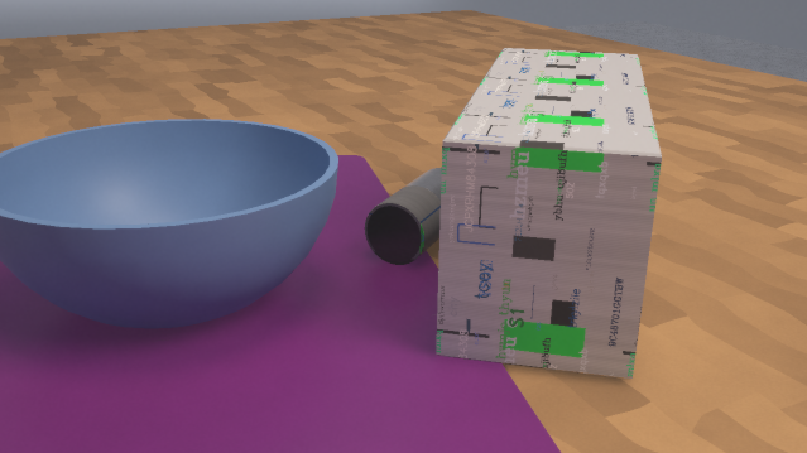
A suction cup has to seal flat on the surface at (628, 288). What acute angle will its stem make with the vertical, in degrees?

90°

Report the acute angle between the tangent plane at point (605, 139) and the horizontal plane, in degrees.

0°

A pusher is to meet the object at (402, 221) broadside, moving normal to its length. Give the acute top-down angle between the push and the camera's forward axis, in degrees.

65°

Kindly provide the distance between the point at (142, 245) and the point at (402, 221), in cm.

11.4 cm

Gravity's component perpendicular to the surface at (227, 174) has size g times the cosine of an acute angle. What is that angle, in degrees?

65°

